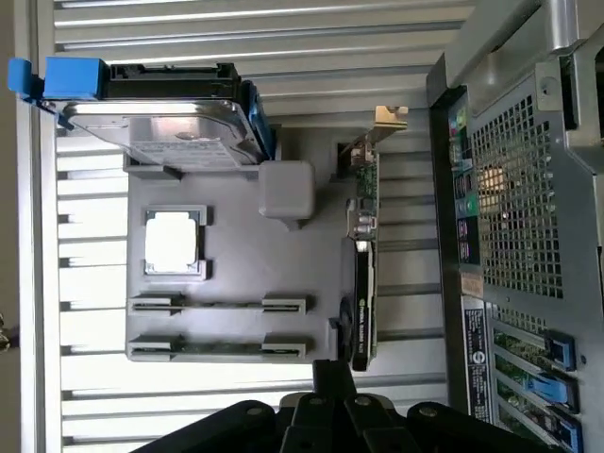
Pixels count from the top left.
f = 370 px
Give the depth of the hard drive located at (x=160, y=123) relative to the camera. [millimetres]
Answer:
Approximately 199 millimetres.
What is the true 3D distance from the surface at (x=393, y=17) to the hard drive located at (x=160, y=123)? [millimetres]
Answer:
Straight line: 256 millimetres.
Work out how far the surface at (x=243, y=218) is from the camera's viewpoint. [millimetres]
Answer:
326 millimetres or so.
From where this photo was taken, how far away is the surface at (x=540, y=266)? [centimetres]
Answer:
Maybe 20.4 centimetres.
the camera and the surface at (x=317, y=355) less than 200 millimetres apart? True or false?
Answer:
False.
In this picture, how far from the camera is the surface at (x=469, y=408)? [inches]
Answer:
I'd say 12.1 inches.
